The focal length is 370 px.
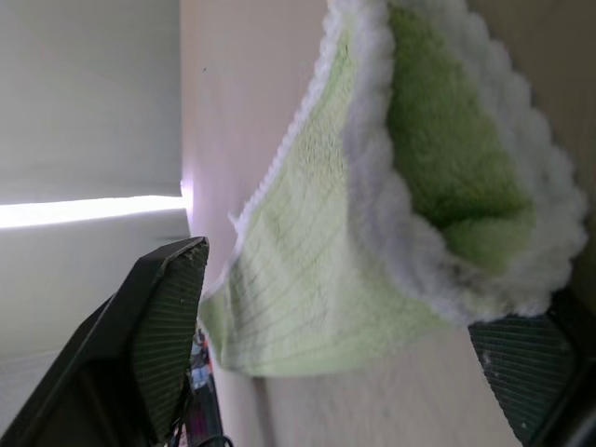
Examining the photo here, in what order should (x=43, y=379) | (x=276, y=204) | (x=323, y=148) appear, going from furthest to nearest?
(x=276, y=204)
(x=323, y=148)
(x=43, y=379)

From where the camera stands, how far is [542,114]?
0.210 ft

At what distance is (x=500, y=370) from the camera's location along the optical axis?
75 mm

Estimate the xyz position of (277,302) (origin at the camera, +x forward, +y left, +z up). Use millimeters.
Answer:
(194, 9, -41)

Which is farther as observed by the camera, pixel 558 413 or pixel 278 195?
pixel 278 195

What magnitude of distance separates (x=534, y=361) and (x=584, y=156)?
0.123 feet

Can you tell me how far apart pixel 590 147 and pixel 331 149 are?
7.3 cm

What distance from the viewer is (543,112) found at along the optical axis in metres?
0.064

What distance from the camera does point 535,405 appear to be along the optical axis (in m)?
0.066

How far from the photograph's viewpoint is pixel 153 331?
6.4cm

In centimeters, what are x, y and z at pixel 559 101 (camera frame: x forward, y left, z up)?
(6.5, -4.8, 2.2)

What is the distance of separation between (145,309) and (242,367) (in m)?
0.255

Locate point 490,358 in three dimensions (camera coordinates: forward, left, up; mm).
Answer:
(77, -42, -29)

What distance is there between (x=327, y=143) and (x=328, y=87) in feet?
0.060

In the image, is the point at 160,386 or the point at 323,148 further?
the point at 323,148

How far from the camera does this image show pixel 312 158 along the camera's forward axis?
137mm

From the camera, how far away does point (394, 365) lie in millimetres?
115

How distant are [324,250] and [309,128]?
1.80 inches

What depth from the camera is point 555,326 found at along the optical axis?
0.199ft

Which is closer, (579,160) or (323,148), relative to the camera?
(579,160)

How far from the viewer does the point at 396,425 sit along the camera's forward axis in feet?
0.430

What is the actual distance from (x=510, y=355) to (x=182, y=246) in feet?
0.241

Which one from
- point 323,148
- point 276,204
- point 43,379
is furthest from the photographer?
point 276,204
